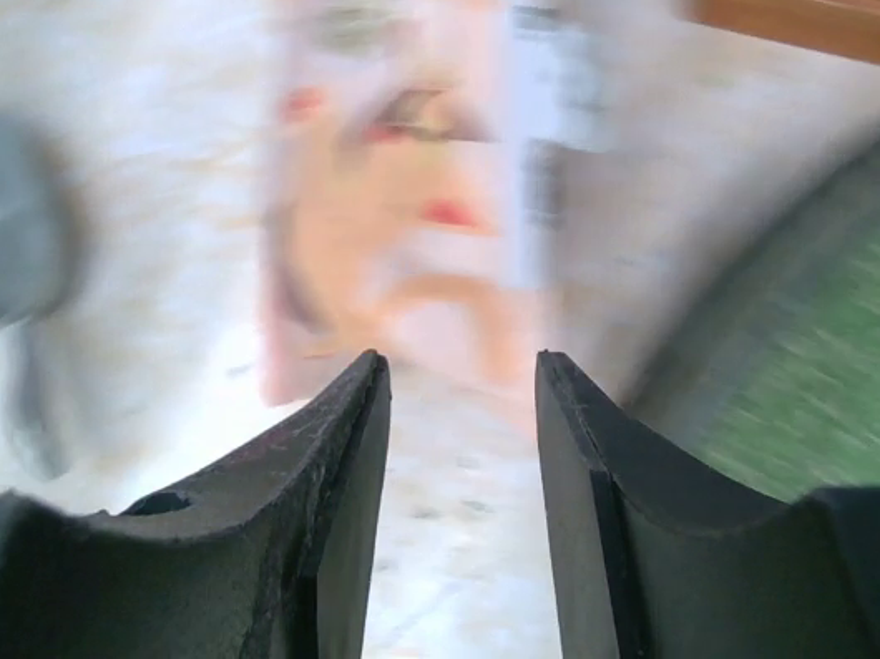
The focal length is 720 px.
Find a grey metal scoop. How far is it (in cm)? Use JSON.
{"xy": [2, 214], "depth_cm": 44.9}
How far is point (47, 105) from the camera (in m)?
0.472
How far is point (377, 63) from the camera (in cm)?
35.3
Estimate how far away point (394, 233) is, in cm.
30.5
